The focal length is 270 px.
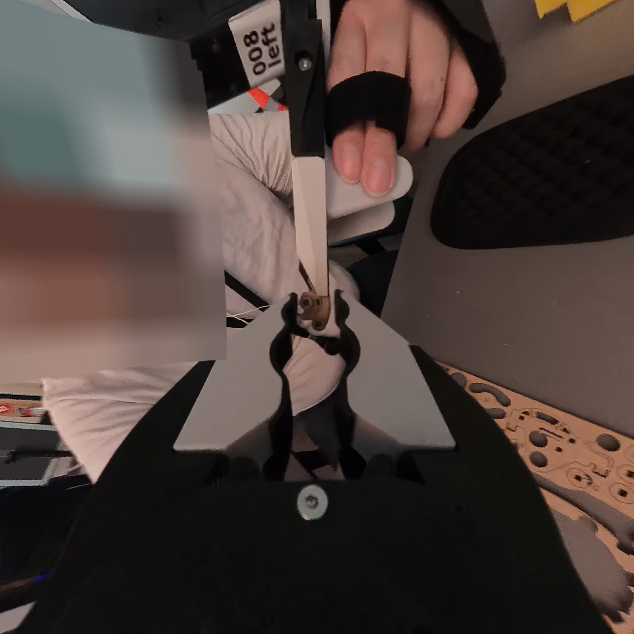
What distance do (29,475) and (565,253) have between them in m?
1.849

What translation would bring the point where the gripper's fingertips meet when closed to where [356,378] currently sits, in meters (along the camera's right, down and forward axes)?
(0.014, 0.032, -0.071)

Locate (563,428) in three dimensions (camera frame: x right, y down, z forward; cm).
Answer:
(17.2, 7.7, 18.5)

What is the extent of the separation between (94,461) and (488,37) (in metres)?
0.444

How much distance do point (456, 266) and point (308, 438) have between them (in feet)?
1.506

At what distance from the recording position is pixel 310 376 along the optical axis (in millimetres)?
452

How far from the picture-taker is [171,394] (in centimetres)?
7.7

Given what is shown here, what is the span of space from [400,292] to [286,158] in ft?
0.871

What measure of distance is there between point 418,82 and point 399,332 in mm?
227

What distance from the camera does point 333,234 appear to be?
168 millimetres

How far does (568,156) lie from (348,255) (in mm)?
595

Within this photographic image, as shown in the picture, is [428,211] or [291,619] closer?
[291,619]

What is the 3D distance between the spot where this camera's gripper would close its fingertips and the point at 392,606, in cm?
12.8

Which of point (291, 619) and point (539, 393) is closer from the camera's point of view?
point (291, 619)

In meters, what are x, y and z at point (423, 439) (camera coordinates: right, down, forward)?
(0.026, 0.030, 0.065)

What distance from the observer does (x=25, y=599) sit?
1.323 ft

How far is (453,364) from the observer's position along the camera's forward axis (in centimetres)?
25.4

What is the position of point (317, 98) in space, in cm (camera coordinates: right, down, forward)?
(0.0, -9.7, 11.8)

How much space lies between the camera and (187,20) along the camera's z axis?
145 mm

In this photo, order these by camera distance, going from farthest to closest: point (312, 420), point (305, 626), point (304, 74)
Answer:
point (312, 420)
point (304, 74)
point (305, 626)

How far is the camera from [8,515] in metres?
1.100

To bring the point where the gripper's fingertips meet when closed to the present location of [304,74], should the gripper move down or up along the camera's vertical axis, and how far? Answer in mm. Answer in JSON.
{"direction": "up", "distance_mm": 90}

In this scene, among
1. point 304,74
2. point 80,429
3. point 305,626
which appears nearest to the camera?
point 305,626

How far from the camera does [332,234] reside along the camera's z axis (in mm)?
168

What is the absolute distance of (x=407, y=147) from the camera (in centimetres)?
15.5

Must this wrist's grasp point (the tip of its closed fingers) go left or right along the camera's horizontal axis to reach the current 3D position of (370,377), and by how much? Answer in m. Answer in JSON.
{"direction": "right", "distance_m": 0.018}

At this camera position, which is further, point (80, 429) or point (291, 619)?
point (80, 429)
